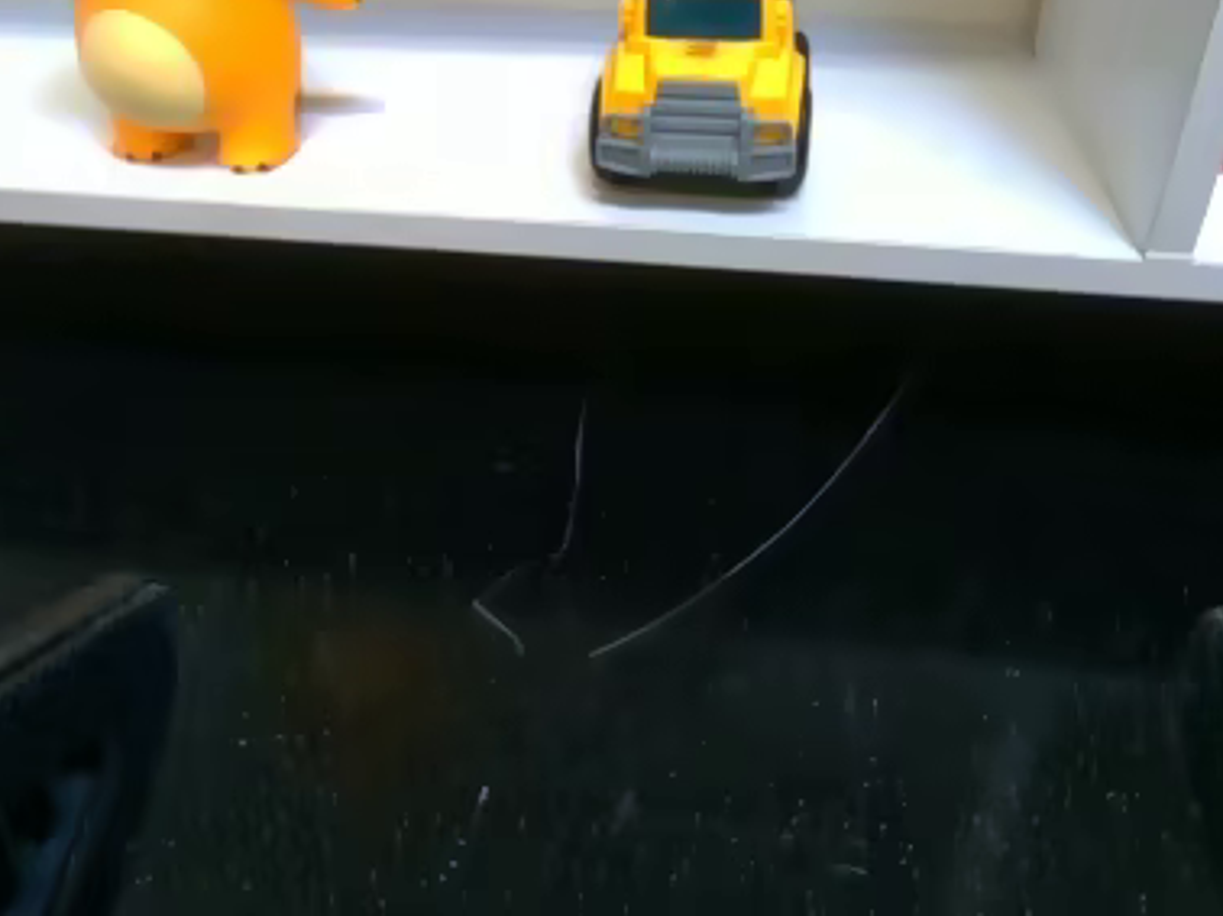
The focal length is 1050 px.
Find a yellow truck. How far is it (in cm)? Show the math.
Position in the image: (706, 50)
Endpoints: (619, 35), (806, 50)
Size in the image = √((806 - 619)² + (50 - 35)²) = 188 px
Real size ≈ 5.3 cm
Depth = focal length × real size / size in the image = 1050 × 5.3 / 188 = 29.6 cm
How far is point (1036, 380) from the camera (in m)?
0.385
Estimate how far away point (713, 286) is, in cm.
43.9
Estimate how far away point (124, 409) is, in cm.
37.8
